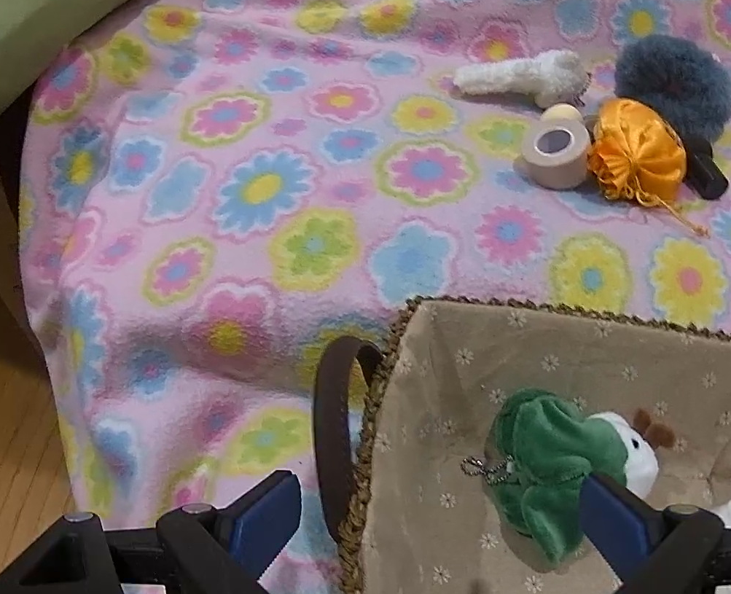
measured distance the surface at (x=696, y=128) to the surface at (x=186, y=79): 44.5 centimeters
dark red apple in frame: N
